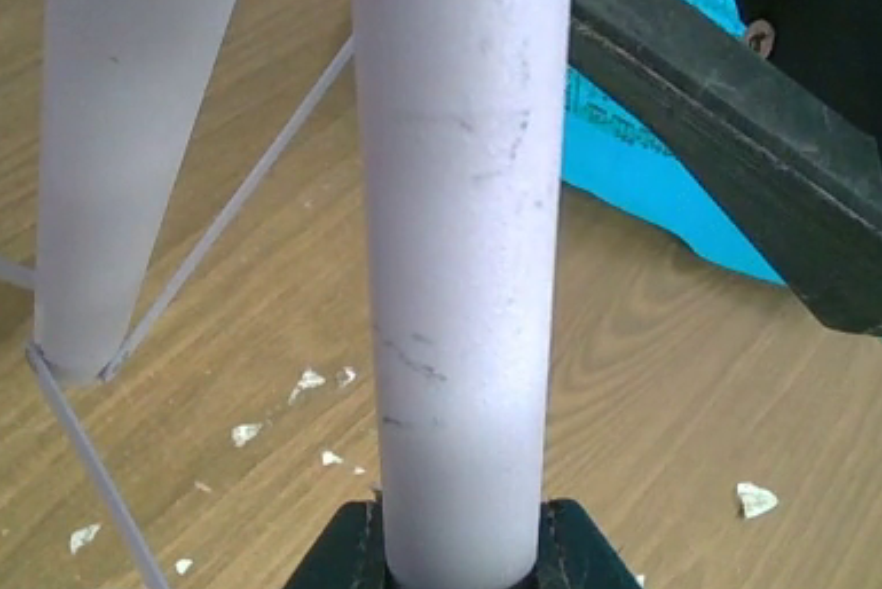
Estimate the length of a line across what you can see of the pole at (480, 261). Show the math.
True span ≈ 1.3 cm
Endpoints: (369, 255), (552, 266)
Apparent span = √((552 − 369)² + (266 − 255)²) = 183 px
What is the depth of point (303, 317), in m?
0.28
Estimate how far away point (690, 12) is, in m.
0.09
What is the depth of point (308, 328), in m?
0.28
